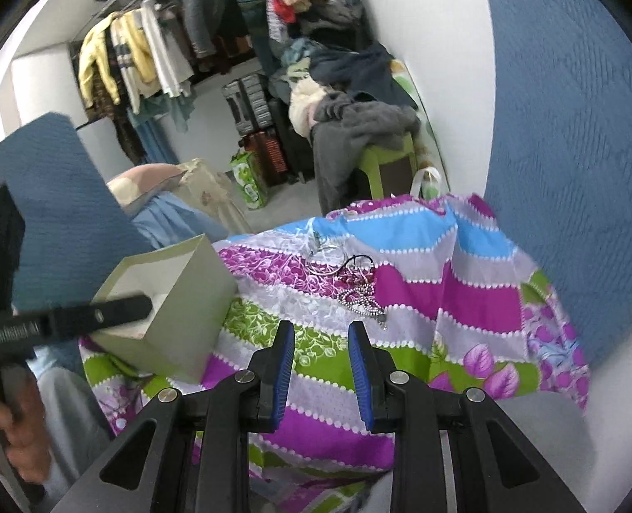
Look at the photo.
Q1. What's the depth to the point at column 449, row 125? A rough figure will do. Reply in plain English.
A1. It's 62 cm away.

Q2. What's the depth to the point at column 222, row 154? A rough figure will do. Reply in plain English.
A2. It's 221 cm away.

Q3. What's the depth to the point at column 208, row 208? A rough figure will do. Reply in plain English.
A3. It's 85 cm away.

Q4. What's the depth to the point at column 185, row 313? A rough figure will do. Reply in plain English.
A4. It's 27 cm away.

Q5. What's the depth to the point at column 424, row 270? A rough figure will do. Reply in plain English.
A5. It's 33 cm away.

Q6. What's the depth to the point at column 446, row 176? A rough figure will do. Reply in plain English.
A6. It's 77 cm away.

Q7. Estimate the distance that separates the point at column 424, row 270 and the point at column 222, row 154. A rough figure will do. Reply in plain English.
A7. Close to 238 cm.

